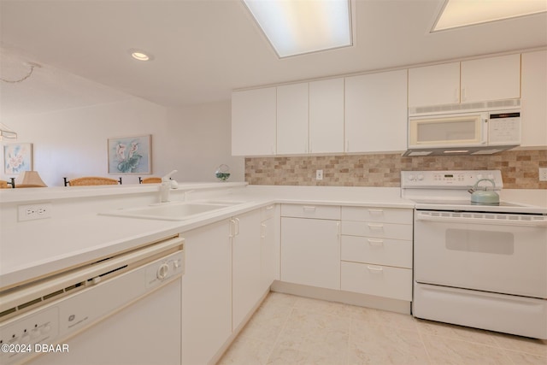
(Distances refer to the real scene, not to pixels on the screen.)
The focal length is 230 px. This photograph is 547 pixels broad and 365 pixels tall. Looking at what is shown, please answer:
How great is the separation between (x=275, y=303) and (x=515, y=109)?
2.41 meters

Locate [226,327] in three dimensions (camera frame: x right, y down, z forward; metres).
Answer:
(-0.27, 0.84, 1.33)

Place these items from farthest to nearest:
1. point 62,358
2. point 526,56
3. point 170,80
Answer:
point 170,80
point 526,56
point 62,358

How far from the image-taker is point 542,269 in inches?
59.1

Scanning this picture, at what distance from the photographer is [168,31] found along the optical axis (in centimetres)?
159

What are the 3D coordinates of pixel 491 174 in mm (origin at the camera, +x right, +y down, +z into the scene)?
(1931, -68, 2047)

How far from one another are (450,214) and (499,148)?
767 millimetres

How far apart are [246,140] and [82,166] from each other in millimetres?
3794

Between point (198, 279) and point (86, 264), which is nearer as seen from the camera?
point (86, 264)

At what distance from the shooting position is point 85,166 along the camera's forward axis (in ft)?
14.3

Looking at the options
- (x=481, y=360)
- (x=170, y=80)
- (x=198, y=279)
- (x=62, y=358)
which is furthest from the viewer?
(x=170, y=80)

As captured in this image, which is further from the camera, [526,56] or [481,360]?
[526,56]

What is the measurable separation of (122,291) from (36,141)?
20.6 feet

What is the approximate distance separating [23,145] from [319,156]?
643 cm

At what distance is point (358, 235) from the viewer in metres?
1.91

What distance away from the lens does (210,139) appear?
10.8 ft

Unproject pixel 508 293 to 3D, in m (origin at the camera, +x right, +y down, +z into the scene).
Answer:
(1.59, 0.75, 1.56)

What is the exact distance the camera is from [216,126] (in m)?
3.22

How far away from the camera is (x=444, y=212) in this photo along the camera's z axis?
1674 millimetres

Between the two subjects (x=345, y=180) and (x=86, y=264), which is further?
(x=345, y=180)

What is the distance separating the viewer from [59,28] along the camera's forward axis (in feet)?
5.10

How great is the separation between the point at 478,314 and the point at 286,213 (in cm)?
154

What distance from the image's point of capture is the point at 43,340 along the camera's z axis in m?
0.52
